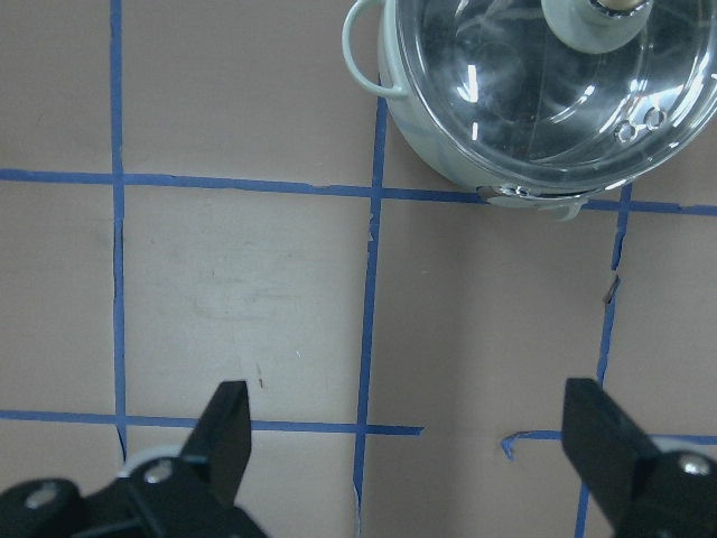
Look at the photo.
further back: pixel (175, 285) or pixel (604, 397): pixel (175, 285)
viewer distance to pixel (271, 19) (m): 0.467
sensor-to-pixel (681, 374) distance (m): 0.532
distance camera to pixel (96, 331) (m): 0.504
